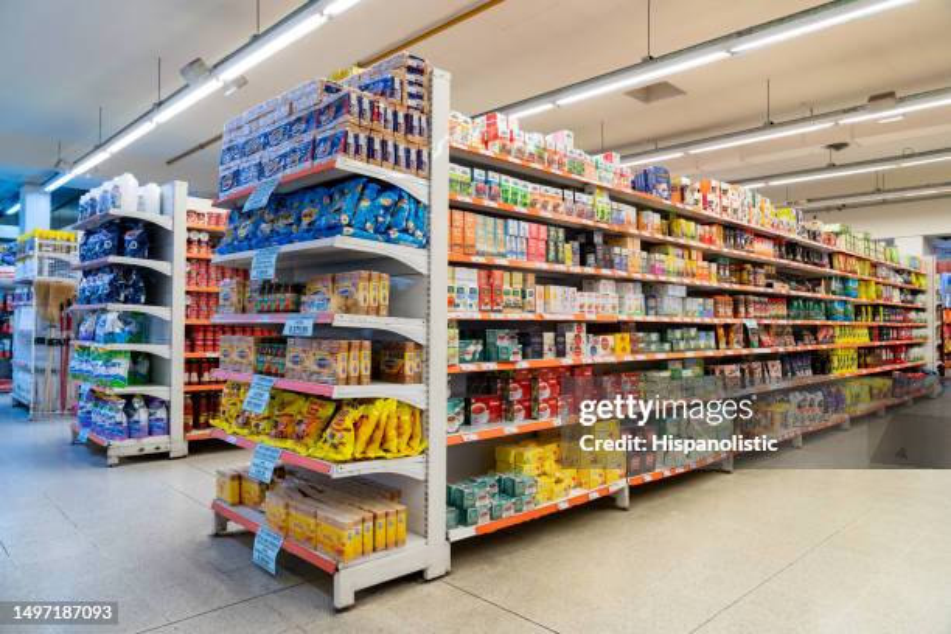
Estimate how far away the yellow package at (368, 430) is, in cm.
283.4
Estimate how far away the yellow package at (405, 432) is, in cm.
298.4
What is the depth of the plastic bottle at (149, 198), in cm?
581.2
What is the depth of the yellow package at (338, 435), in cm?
278.9
